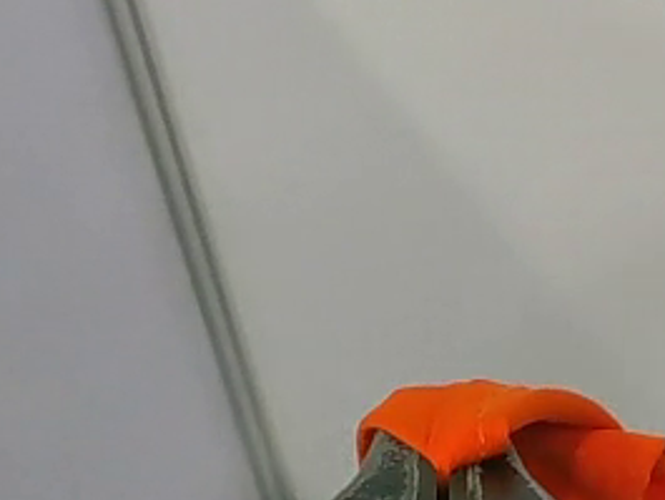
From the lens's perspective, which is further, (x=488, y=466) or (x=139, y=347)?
(x=139, y=347)

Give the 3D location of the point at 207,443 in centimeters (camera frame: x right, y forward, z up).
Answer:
(-14.0, 113.3, -22.0)

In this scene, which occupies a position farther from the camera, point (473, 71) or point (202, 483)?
point (202, 483)

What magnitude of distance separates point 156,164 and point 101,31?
14.1 centimetres

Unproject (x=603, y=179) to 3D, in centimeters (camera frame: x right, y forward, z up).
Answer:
(20.4, 72.5, 5.3)

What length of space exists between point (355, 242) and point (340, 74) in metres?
0.167

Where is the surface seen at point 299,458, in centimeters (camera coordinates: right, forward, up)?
(-3.7, 118.4, -25.0)

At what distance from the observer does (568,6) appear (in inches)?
26.79

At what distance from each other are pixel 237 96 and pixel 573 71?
0.363 metres

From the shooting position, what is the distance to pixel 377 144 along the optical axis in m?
0.862

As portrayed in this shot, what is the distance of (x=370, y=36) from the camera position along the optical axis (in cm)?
81.4

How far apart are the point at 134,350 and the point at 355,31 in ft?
1.391

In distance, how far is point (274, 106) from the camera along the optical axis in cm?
92.4

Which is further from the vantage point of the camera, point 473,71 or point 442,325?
point 442,325

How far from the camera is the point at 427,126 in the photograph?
0.816 meters

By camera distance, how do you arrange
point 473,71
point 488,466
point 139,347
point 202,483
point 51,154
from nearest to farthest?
point 488,466 → point 473,71 → point 51,154 → point 139,347 → point 202,483

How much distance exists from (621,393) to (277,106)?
402 millimetres

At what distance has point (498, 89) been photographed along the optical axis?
75.2cm

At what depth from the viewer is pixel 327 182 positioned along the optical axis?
3.032 ft

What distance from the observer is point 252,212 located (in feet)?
3.330

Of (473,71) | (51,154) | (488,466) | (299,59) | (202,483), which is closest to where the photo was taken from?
(488,466)

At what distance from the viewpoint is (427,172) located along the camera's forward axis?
839 millimetres

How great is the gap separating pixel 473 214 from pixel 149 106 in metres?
0.374
